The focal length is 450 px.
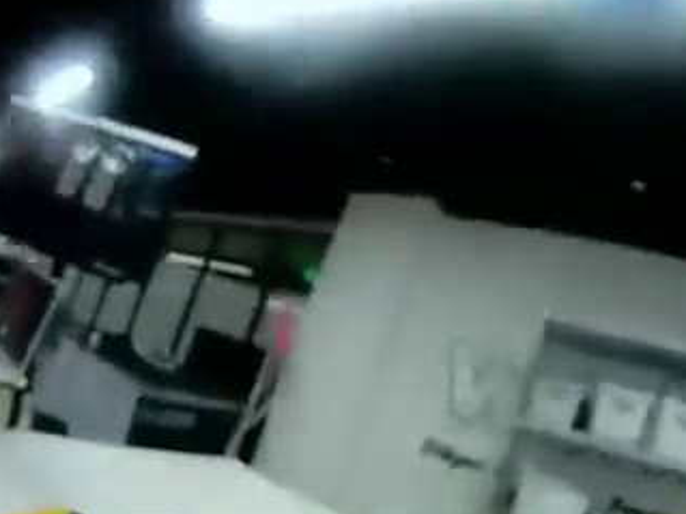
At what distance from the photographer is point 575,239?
292.3 cm

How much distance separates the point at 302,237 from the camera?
4.58 metres

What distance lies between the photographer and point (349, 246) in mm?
3433

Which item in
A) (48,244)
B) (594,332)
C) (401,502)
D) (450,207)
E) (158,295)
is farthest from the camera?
(158,295)

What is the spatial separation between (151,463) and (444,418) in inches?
85.67

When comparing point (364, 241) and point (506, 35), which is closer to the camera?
point (506, 35)

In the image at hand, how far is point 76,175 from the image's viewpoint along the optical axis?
0.94 m

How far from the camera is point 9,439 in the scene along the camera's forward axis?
2.466ft

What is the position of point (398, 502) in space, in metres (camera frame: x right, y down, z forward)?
(0.381, 1.606, 2.689)

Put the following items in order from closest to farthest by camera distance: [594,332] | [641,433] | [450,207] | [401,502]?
[641,433] < [594,332] < [401,502] < [450,207]

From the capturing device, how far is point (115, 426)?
233.6 cm

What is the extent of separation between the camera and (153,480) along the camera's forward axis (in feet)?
3.08

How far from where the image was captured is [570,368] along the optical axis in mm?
2535

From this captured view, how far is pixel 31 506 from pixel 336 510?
8.833 ft

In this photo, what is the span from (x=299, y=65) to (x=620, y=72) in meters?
1.87

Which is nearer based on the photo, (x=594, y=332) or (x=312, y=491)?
(x=594, y=332)

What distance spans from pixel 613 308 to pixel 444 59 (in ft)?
6.15

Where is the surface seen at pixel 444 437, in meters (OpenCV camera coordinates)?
(0.669, 1.164, 2.760)

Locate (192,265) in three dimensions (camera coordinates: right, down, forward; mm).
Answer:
(-1758, 75, 5159)

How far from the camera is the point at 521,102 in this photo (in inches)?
90.95

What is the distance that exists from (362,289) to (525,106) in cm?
167.7

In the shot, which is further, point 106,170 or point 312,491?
point 312,491

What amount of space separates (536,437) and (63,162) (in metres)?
2.79
